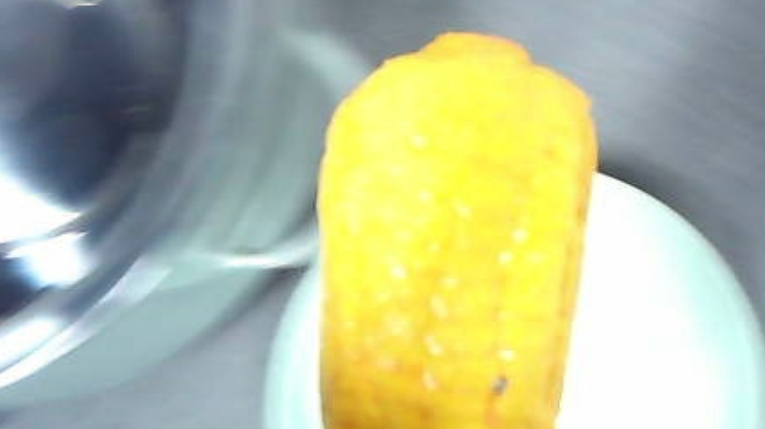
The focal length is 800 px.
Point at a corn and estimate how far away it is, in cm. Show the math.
Location: (454, 374)
Edge pixels: (320, 391), (562, 391)
Apparent size = 562 - 320 = 242 px
Physical size: about 3.0 cm
Depth = focal length * physical size / apparent size = 800 * 3.0 / 242 = 9.9 cm
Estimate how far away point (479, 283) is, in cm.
9.3
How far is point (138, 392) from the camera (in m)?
0.360
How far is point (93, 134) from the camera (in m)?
0.334
